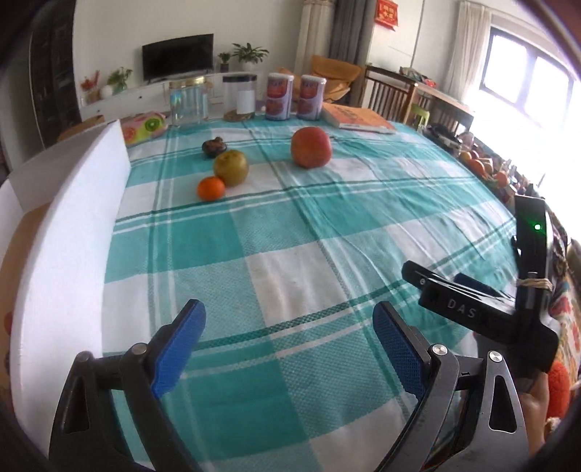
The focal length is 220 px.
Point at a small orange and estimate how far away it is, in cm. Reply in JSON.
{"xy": [211, 188], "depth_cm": 26.2}
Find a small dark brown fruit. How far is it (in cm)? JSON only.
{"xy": [214, 147], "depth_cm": 33.7}
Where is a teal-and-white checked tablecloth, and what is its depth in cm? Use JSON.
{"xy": [291, 232], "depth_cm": 25.0}
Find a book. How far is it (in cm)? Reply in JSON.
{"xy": [357, 118], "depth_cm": 53.5}
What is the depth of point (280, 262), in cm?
22.1
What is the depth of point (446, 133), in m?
0.756
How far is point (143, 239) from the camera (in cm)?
22.0
